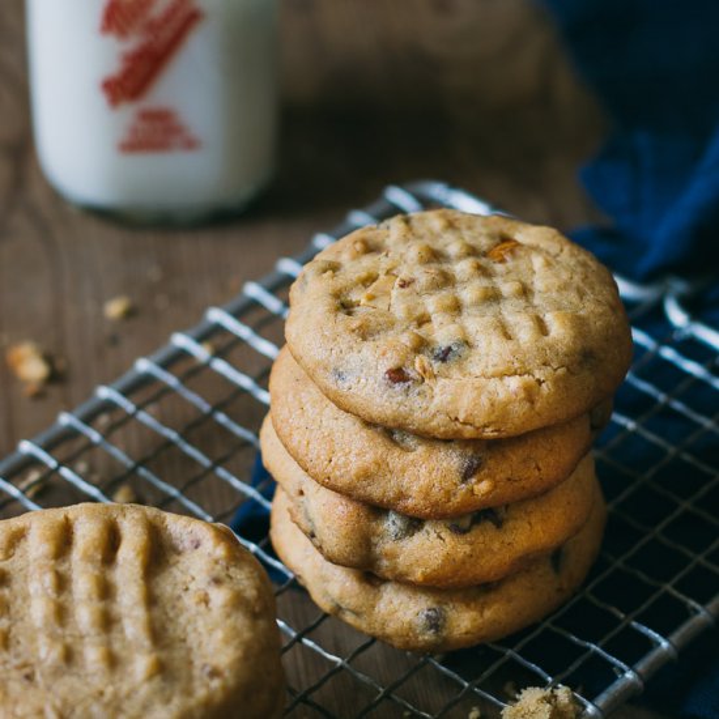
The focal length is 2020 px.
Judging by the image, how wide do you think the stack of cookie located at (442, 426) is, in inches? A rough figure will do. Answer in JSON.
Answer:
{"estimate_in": 3}
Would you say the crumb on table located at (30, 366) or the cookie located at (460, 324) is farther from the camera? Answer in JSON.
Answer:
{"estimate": "crumb on table"}
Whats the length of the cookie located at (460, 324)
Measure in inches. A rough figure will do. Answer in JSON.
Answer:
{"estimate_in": 3}
